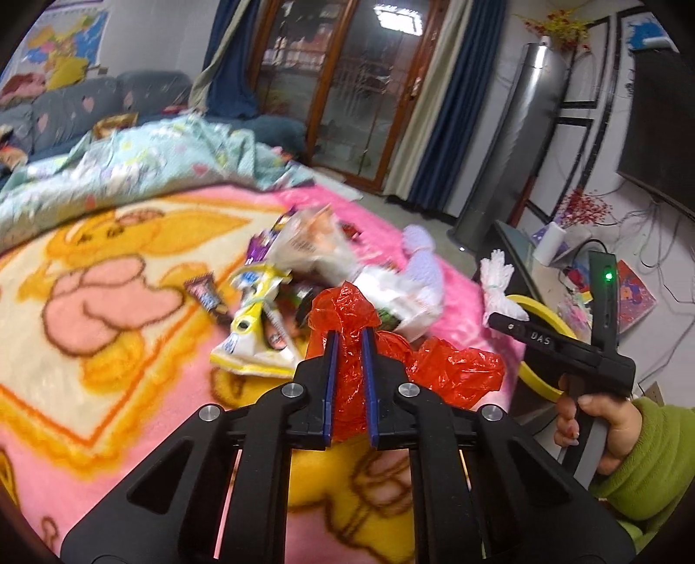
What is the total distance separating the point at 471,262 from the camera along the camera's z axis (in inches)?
71.47

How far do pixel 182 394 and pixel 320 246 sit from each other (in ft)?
0.55

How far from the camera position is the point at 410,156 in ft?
6.48

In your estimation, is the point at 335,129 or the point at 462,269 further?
the point at 335,129

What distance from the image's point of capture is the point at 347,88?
2.07 metres

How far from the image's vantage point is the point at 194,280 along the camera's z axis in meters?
0.24

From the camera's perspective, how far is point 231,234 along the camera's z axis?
32.8cm

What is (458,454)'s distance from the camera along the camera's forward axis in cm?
4.9

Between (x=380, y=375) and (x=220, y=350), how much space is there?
135 millimetres

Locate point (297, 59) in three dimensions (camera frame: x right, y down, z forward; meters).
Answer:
(-0.482, -2.128, 1.953)

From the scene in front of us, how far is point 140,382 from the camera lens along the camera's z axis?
0.15m

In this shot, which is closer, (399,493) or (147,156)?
(399,493)

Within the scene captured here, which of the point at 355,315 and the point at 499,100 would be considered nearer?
the point at 355,315

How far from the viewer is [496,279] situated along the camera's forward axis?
31.8 centimetres

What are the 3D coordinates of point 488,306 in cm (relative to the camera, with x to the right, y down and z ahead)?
(17.1, 3.6, 28.9)

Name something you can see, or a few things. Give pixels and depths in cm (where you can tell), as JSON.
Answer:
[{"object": "pink blanket", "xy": [130, 434]}, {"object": "crumpled red bag", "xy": [347, 329], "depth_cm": 12.3}, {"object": "yellow-and-white wrapper", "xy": [252, 329], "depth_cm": 18.6}, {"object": "pale green quilt", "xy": [130, 169], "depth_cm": 30.9}, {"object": "dark candy bar", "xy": [208, 299], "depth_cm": 21.5}]

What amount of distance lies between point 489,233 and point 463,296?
4.018 ft

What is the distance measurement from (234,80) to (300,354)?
2.72 meters
